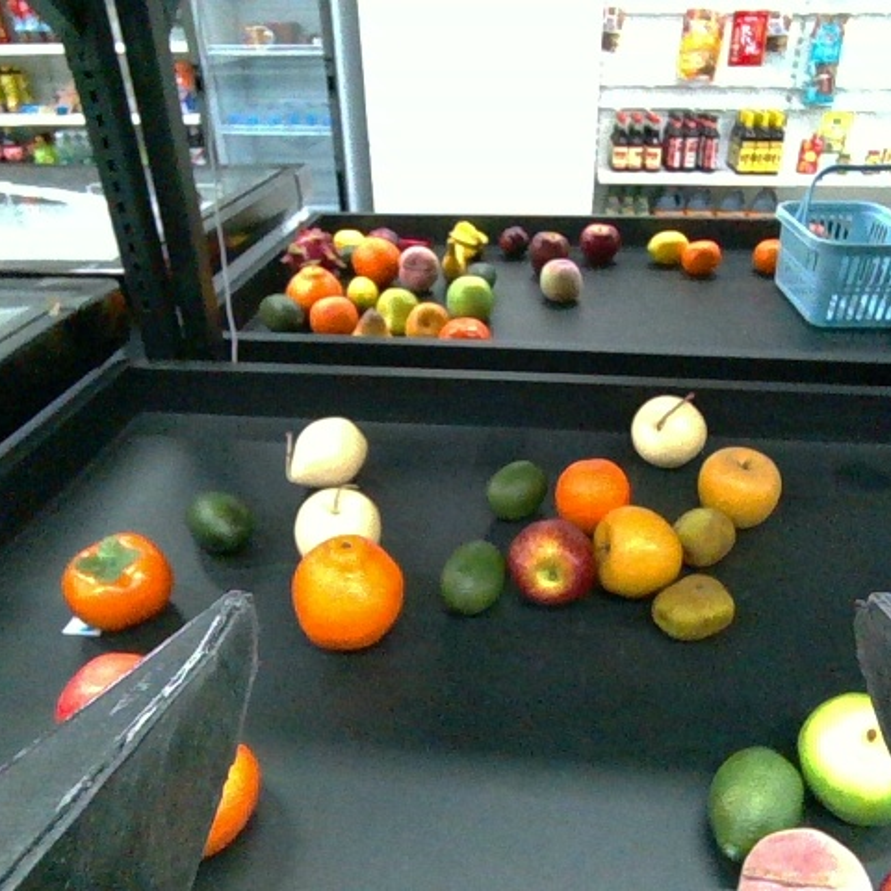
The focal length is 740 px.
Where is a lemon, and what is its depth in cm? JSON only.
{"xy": [672, 240], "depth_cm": 200.9}
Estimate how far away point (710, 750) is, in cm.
57.1
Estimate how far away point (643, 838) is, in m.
0.511
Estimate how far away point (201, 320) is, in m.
1.047
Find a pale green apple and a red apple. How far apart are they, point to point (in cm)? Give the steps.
Pale green apple: pixel (854, 778), depth ≈ 49.7 cm
Red apple: pixel (550, 555), depth ≈ 68.9 cm
Offset in the image plane ≈ 22.9 cm
Depth offset = 68.9 − 49.7 = 19.2 cm
Distance = √(offset in the image plane² + depth offset²) = √(22.9² + 19.2²) = 29.9 cm
